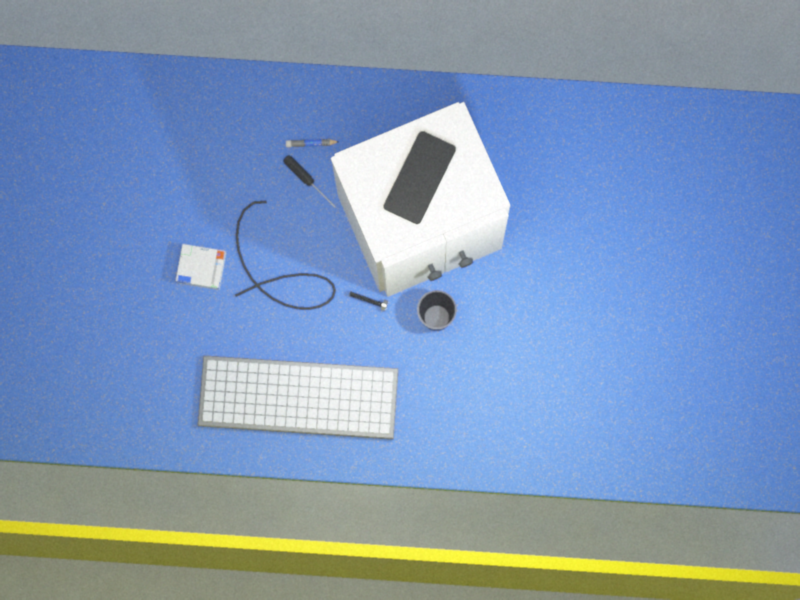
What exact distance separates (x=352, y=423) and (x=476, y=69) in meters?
1.100

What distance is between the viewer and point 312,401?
3993mm

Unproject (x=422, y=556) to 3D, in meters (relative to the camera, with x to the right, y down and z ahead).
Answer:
(0.038, 0.430, 3.682)

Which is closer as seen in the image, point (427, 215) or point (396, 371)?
point (427, 215)

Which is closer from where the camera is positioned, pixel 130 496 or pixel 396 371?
pixel 396 371

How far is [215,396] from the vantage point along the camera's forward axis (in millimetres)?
3997

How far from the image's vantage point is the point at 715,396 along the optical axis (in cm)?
400.4

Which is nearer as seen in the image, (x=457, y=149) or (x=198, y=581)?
(x=457, y=149)

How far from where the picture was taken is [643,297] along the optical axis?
4037 mm

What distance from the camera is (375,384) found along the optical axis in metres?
3.997

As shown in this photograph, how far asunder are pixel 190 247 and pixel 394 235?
1.544 feet

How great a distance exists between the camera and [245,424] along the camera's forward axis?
13.092 feet

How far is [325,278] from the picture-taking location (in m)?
4.043

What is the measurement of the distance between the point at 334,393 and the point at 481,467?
0.981 feet

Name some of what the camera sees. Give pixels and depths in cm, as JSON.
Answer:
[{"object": "phone", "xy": [419, 178], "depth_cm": 376.0}, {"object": "screwdriver", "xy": [302, 174], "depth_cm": 406.3}]

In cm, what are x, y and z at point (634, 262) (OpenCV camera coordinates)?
(43.2, -6.9, 404.8)

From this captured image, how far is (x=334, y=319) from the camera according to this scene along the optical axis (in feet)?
13.240

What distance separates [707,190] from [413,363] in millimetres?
634
